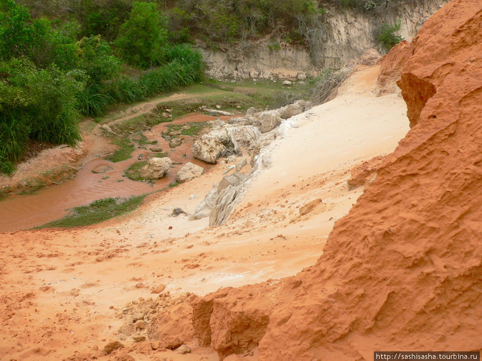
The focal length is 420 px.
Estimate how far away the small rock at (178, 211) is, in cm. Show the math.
Endpoints: (171, 215), (188, 213)
Real span ≈ 35.7 cm
Apparent span = √((188 − 171)² + (215 − 213)²) = 17 px
Depth = focal length × real span ÷ apparent span = 420 × 35.7 ÷ 17 = 882.0 cm
